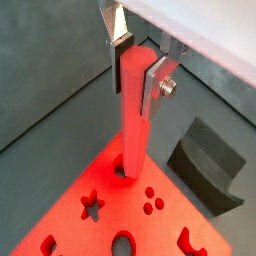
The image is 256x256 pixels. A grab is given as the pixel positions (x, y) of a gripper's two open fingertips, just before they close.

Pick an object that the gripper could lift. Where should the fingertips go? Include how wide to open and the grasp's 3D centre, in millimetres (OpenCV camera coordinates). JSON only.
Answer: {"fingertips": [[190, 195], [206, 171]], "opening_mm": 55, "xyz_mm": [138, 76, 292]}

